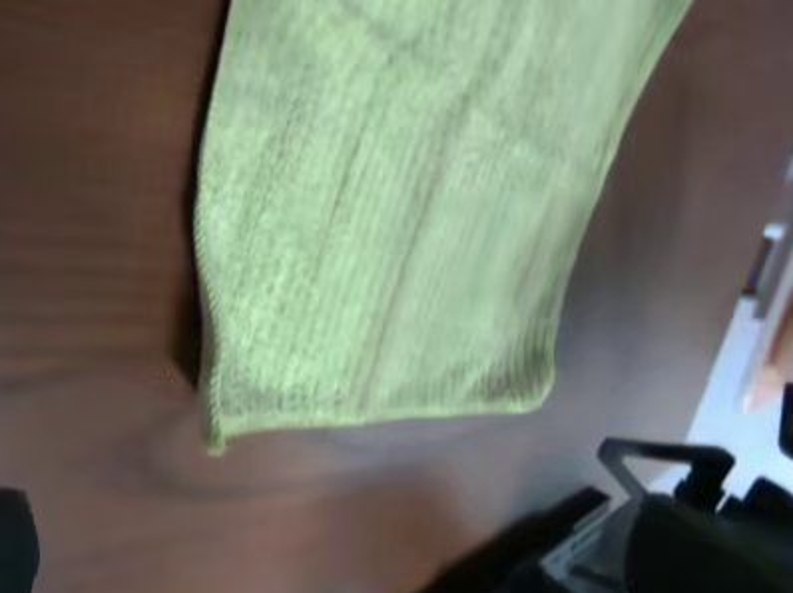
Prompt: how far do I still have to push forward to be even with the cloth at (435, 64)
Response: Approximately 22.2 centimetres.

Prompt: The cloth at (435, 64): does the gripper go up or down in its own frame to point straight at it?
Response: Shift up.

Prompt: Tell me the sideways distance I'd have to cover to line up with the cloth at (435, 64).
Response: Approximately 4.8 centimetres right.

